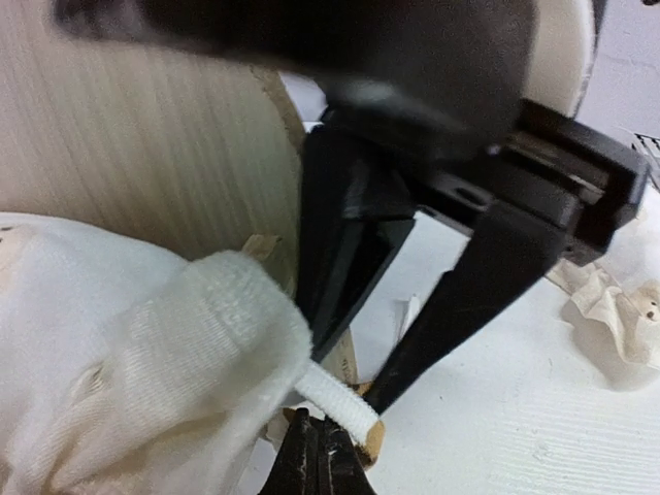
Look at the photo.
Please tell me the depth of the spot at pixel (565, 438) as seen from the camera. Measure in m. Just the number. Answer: 0.143
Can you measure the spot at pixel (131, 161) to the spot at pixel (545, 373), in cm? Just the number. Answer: 24.8
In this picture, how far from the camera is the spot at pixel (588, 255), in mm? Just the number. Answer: 79
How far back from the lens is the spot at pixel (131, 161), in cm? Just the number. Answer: 11.8
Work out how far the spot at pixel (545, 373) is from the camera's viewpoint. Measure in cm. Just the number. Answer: 18.0
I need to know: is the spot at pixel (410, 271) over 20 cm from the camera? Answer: Yes
